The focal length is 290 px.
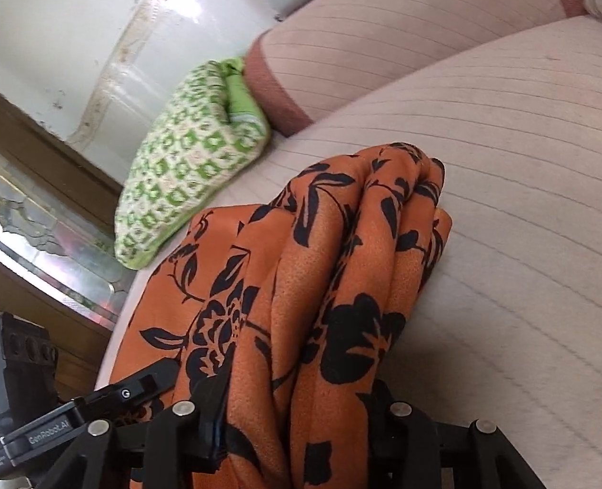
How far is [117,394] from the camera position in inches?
5.07

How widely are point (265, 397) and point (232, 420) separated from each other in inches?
0.48

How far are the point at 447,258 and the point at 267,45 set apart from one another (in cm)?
58.1

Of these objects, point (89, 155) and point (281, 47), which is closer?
point (281, 47)

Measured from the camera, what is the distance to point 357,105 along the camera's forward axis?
462 millimetres

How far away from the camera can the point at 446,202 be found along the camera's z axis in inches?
8.63

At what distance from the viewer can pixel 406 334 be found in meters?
0.174

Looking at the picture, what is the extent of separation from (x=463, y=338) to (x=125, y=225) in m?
0.713

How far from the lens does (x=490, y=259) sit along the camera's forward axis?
0.164 metres

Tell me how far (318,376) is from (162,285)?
164mm

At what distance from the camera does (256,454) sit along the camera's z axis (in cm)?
6.7

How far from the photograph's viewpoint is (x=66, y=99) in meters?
0.844

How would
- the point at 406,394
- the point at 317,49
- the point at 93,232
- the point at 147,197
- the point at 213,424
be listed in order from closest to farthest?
1. the point at 213,424
2. the point at 406,394
3. the point at 317,49
4. the point at 147,197
5. the point at 93,232

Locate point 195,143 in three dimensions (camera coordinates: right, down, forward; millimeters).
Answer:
(-205, -203, 527)

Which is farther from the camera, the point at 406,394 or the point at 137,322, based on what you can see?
the point at 137,322

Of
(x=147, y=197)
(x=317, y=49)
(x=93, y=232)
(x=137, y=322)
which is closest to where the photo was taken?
(x=137, y=322)

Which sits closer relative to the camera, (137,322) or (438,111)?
(137,322)

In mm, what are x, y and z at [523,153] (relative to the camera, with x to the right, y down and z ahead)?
(191, -84, 190)

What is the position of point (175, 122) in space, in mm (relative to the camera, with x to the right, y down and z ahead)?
(-265, -272, 554)

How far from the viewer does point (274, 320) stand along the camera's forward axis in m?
0.087

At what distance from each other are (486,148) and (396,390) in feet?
0.729

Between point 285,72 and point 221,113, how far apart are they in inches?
5.97

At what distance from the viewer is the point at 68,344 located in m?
0.769
